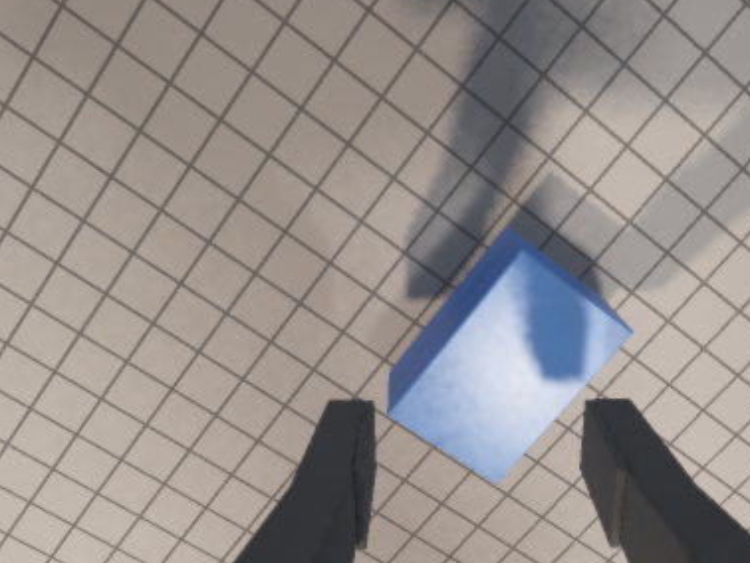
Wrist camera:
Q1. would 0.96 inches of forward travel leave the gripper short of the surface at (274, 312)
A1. Yes

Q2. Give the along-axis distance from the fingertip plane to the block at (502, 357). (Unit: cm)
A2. Approx. 1.8 centimetres

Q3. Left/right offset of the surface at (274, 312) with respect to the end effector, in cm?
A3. Left by 4.8 centimetres

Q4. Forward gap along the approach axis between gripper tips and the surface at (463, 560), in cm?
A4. Approx. 4.0 centimetres

